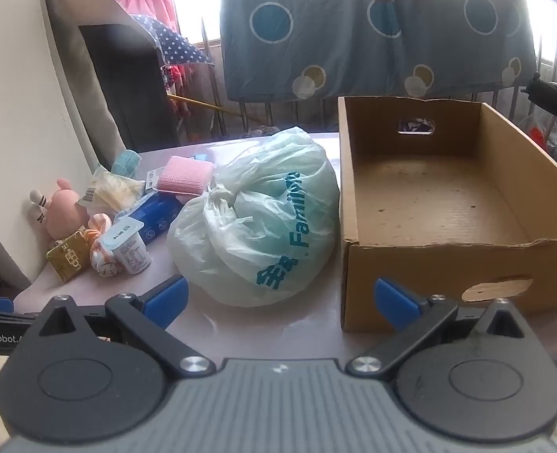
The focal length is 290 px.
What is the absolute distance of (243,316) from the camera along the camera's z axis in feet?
0.984

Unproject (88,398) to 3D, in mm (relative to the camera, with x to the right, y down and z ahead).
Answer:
(-38, 35, 41)

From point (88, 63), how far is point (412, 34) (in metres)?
1.389

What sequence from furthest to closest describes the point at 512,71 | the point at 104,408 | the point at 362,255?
the point at 512,71 > the point at 362,255 > the point at 104,408

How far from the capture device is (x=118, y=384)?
48mm

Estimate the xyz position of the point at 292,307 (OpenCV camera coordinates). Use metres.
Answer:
(0.014, 0.085, 0.298)

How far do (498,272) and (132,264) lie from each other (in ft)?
1.385

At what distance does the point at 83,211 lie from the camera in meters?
0.465

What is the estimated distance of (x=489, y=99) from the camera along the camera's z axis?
1256mm

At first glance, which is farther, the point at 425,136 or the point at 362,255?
the point at 425,136

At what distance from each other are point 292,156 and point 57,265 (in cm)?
39.9

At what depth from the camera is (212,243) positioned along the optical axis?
0.999 feet

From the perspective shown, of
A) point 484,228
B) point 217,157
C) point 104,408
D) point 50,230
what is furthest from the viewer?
point 217,157

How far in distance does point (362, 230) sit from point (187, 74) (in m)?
1.619

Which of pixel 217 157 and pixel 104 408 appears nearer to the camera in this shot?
pixel 104 408

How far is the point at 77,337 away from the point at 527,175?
50.0 centimetres

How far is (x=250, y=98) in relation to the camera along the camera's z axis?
149.1 centimetres

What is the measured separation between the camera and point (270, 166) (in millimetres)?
347

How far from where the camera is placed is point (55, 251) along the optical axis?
361 mm

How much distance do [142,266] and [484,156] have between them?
60.8 centimetres

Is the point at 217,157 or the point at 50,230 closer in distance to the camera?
the point at 50,230

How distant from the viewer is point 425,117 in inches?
18.17

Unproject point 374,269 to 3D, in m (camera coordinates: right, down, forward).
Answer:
(0.068, 0.031, 0.198)
